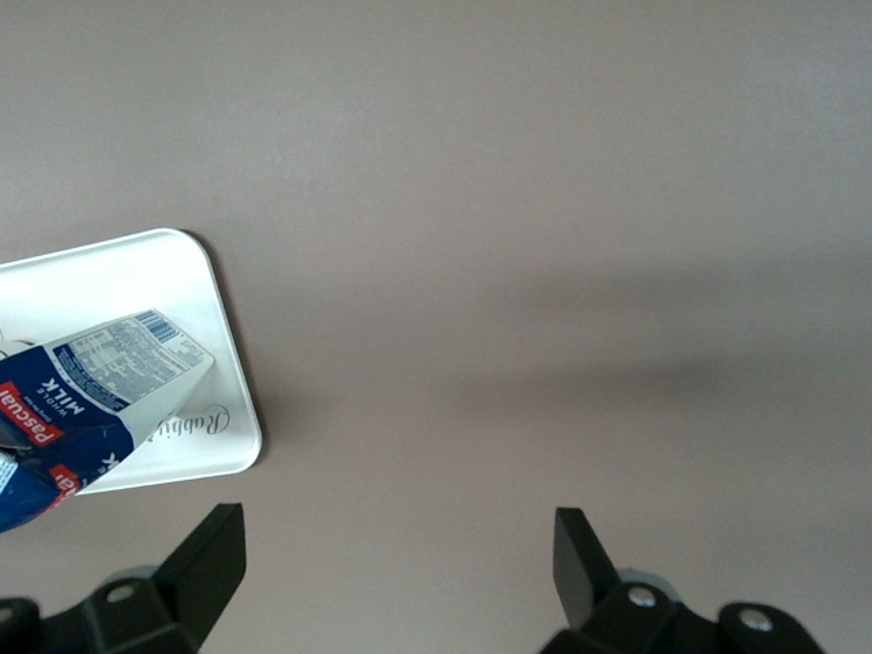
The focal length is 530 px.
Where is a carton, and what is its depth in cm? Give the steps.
Location: (89, 394)
Edge pixels: (44, 345), (118, 463)
Size in pixels = sqrt((118 - 44)**2 + (463 - 345)**2) = 139 px
Real size ~ 9.5 cm
Distance from the camera = focal length * real size / size in pixels = 530 * 9.5 / 139 = 36.2 cm
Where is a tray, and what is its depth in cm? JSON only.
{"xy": [59, 293], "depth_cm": 46.1}
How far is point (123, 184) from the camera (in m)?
0.43
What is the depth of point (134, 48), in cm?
40.4
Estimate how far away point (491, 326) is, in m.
0.43
